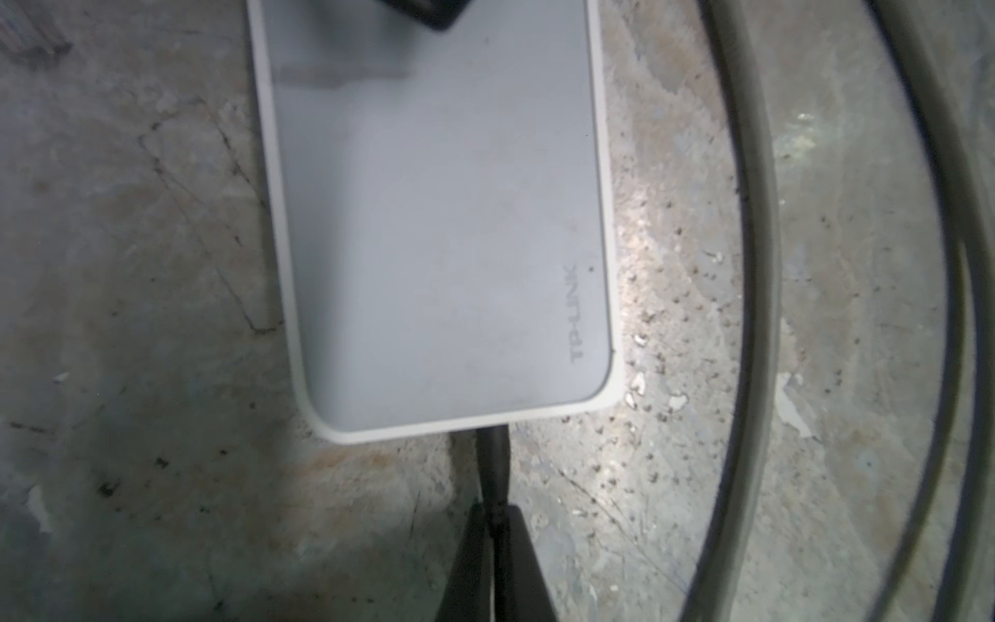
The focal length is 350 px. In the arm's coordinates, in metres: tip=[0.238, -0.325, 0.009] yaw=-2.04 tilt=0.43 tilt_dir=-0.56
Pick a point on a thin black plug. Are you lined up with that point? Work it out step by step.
Thin black plug: pixel (490, 457)
Spot straight below the gripper: (486, 513)
Gap right in the image ≈ 0.001 m
Gap up in the image ≈ 0.018 m
Image right, in the arm's axes = (cos(yaw), sin(yaw)) = (cos(-2.04), sin(-2.04)) = (-0.452, -0.892)
Image up, in the arm's axes = (-sin(yaw), cos(yaw)) = (0.892, -0.452)
Move = gap right * image right + gap up * image up = 0.001 * (-0.452, -0.892) + 0.018 * (0.892, -0.452) = (0.016, -0.009) m
Goal = tip + move = (0.238, -0.325) + (0.016, -0.009) = (0.254, -0.334) m
Distance to move = sqrt(0.016^2 + (-0.009)^2) = 0.018 m
Lined up (within 0.02 m)? 0.018 < 0.02, so yes
